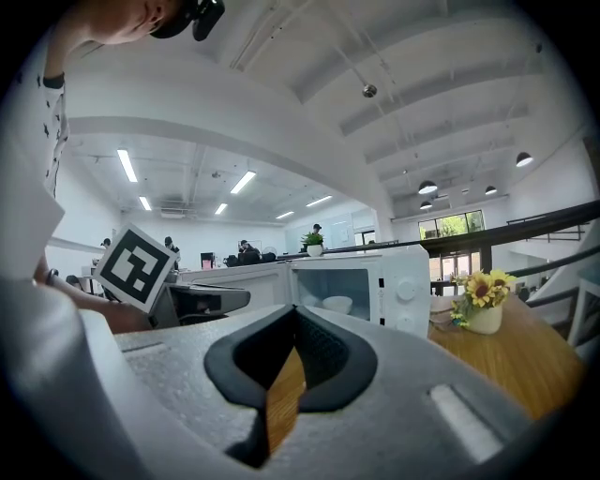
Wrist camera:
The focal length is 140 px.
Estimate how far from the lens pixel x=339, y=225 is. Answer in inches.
207.5in.

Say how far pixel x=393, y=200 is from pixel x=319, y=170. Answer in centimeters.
485.3cm.

